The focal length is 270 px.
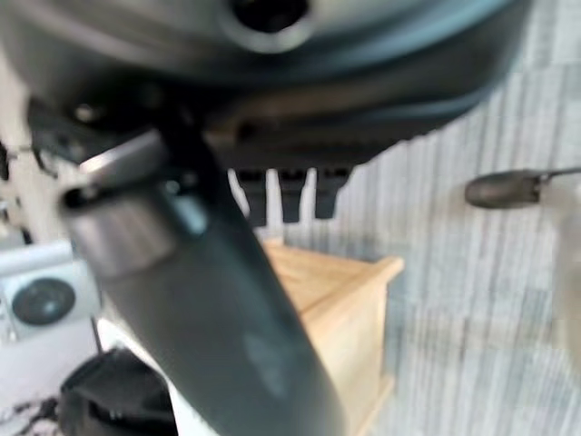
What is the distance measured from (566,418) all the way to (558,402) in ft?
0.118

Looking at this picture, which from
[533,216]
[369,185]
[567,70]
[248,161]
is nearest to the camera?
[248,161]

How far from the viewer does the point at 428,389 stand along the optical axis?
71.2 centimetres

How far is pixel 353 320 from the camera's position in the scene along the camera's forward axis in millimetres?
478

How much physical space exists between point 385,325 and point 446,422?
0.964 ft

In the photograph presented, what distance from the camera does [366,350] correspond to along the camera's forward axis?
0.529 metres

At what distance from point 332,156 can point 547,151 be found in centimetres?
59.2

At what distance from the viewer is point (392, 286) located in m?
0.691

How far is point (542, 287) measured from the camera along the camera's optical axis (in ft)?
1.703

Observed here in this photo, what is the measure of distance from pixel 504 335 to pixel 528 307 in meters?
0.083

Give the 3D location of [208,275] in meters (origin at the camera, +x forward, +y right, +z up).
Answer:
(0.045, -0.013, -0.008)

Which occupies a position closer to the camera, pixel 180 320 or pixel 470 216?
pixel 180 320

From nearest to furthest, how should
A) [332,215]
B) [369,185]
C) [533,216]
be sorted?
[332,215] < [533,216] < [369,185]

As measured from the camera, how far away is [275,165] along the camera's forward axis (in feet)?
0.341

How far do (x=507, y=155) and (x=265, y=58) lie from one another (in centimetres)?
63.0

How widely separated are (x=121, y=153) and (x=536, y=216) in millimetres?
664

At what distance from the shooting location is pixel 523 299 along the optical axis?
544mm

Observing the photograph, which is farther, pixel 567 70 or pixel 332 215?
pixel 567 70

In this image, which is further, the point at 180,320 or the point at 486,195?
the point at 486,195

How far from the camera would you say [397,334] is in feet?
2.361

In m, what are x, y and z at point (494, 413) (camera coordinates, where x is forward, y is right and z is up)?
(0.634, 0.476, -0.434)

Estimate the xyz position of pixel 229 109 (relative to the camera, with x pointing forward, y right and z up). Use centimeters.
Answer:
(5.2, -1.1, 2.2)

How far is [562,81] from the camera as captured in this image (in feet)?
1.440
